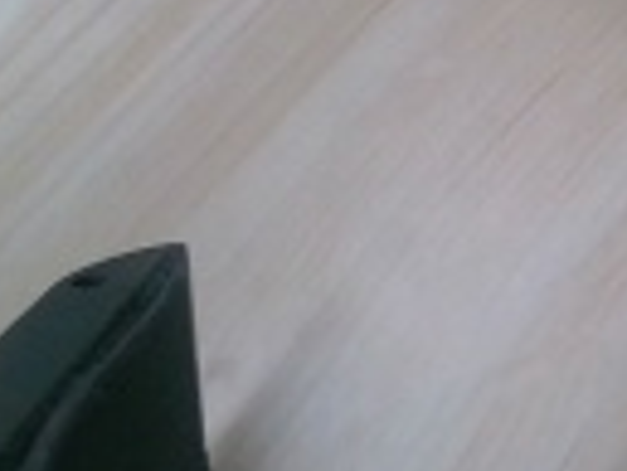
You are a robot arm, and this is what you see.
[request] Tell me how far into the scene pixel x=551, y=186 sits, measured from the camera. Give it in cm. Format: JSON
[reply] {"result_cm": 13.2}
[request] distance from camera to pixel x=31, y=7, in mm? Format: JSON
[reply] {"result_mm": 152}
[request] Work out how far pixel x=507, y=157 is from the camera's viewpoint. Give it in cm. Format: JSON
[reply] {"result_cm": 13.4}
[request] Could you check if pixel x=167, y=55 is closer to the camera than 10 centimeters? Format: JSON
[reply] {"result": false}
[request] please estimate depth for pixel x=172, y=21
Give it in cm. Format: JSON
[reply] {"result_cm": 14.9}
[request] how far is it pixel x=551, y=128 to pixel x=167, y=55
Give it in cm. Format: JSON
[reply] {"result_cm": 5.2}
